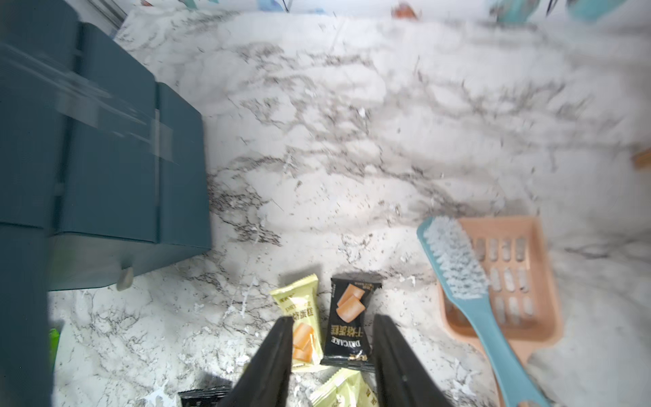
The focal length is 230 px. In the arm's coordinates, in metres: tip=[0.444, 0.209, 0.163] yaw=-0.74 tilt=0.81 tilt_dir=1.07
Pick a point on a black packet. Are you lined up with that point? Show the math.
Black packet: pixel (349, 316)
Going straight down, the gripper lands at: (360, 305)
Error right in the image ≈ -0.010 m
Error up in the image ≈ -0.009 m
Image right, in the arm's axes = (cos(yaw), sin(yaw)) = (cos(-0.74), sin(-0.74)) = (0.738, -0.674)
Image up, in the arm's axes = (-sin(yaw), cos(yaw)) = (0.674, 0.738)
Move = error right × image right + error up × image up = -0.010 × (0.738, -0.674) + (-0.009) × (0.674, 0.738) = (-0.013, 0.000) m
Target = tip + move = (0.444, 0.209) + (-0.013, 0.000) = (0.431, 0.209) m
Length of the move = √((-0.013)² + 0.000²) = 0.013 m
Lined up (within 0.02 m)? 0.013 < 0.02, so yes
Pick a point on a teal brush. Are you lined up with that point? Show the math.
Teal brush: pixel (454, 260)
Going straight down, the gripper lands at: (360, 305)
Error right in the image ≈ 0.081 m
Error up in the image ≈ 0.036 m
Image right, in the arm's axes = (cos(yaw), sin(yaw)) = (cos(-0.74), sin(-0.74)) = (0.738, -0.674)
Image up, in the arm's axes = (-sin(yaw), cos(yaw)) = (0.674, 0.738)
Move = error right × image right + error up × image up = 0.081 × (0.738, -0.674) + 0.036 × (0.674, 0.738) = (0.084, -0.028) m
Target = tip + move = (0.444, 0.209) + (0.084, -0.028) = (0.528, 0.181) m
Length of the move = √(0.084² + (-0.028)²) = 0.089 m
Lined up (within 0.02 m)? 0.089 ≥ 0.02, so no
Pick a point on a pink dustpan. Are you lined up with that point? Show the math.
Pink dustpan: pixel (508, 275)
Going straight down, the gripper lands at: (360, 305)
Error right in the image ≈ 0.135 m
Error up in the image ≈ 0.027 m
Image right, in the arm's axes = (cos(yaw), sin(yaw)) = (cos(-0.74), sin(-0.74)) = (0.738, -0.674)
Image up, in the arm's axes = (-sin(yaw), cos(yaw)) = (0.674, 0.738)
Move = error right × image right + error up × image up = 0.135 × (0.738, -0.674) + 0.027 × (0.674, 0.738) = (0.118, -0.071) m
Target = tip + move = (0.444, 0.209) + (0.118, -0.071) = (0.562, 0.138) m
Length of the move = √(0.118² + (-0.071)²) = 0.138 m
Lined up (within 0.02 m)? 0.138 ≥ 0.02, so no
